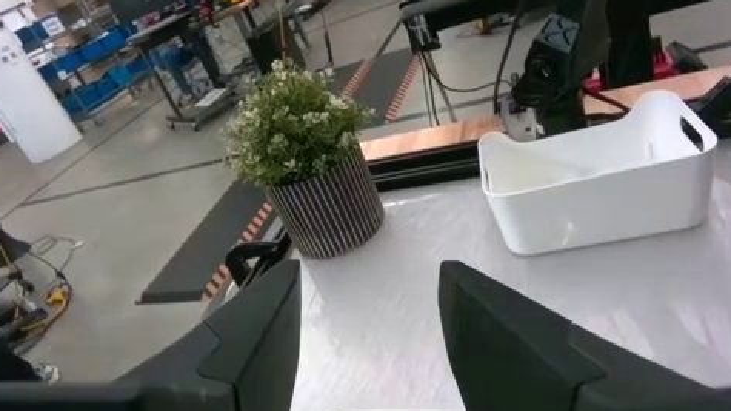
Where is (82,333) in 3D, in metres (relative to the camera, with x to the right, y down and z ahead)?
(-1.387, 0.627, 2.339)

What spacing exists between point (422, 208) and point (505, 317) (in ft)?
1.894

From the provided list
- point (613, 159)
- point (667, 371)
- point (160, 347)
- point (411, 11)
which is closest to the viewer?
point (667, 371)

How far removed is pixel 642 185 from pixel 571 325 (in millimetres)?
430

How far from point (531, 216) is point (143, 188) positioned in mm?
3675

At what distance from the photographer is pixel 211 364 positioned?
6.1 centimetres

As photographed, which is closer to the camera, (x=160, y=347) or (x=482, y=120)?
(x=482, y=120)

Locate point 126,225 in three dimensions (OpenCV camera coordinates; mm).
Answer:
(-1604, 135, 3229)

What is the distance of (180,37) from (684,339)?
15.153 feet

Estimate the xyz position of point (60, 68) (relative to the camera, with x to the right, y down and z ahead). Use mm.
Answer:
(-3216, -1445, 4957)

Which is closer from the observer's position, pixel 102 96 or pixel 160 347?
pixel 160 347

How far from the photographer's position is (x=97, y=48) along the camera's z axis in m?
4.886

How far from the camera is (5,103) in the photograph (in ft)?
15.478

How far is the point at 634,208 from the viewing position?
1.532 feet

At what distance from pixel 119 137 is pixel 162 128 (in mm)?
597

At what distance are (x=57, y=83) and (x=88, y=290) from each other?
137.96 inches

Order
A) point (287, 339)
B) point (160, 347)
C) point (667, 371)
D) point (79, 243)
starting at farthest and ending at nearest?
point (79, 243)
point (160, 347)
point (287, 339)
point (667, 371)

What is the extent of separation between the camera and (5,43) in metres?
4.608

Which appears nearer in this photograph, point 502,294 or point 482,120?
point 502,294

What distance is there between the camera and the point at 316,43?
488.9 centimetres

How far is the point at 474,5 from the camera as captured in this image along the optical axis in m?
0.965

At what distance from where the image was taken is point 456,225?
60.1 cm

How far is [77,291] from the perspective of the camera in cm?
271.6
